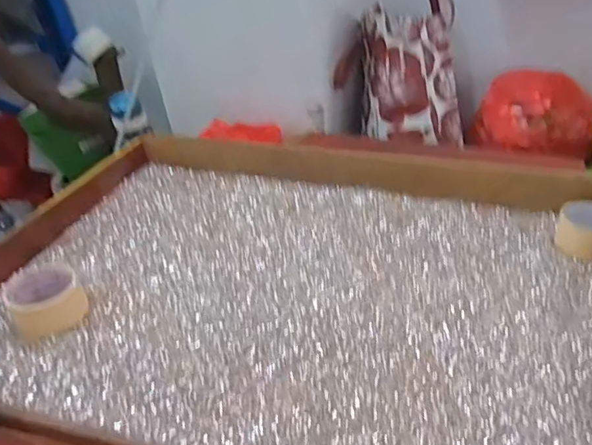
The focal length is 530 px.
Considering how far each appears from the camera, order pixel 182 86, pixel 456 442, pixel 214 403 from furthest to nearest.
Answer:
1. pixel 182 86
2. pixel 214 403
3. pixel 456 442

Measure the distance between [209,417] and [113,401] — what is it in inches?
4.72

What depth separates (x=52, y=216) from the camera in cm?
94.9

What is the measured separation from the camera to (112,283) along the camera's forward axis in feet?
2.658

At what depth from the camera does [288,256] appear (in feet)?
2.698

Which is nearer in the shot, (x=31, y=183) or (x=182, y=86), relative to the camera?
(x=182, y=86)

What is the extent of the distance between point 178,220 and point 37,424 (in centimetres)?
43.2

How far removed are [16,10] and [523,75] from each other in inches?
56.28

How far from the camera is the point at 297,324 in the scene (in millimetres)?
699

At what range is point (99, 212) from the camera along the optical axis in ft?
3.214

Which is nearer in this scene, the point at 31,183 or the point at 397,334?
the point at 397,334

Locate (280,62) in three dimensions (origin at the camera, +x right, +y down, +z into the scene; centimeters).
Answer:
(-2.8, -34.9, 123.0)

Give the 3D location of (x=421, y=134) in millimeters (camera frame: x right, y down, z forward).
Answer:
(284, -193, 1180)

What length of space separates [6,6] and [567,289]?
1.692 m

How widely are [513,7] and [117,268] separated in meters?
1.012

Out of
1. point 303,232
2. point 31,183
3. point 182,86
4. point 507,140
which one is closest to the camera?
point 303,232

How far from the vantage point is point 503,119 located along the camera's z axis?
3.811 ft

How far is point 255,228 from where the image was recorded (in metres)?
0.897

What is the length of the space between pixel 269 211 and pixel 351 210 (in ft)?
0.466

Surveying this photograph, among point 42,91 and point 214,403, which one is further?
point 42,91

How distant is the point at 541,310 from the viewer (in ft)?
2.164

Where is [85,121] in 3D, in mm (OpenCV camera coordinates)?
(-525, -248, 1456)

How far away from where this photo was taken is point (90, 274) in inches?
32.58
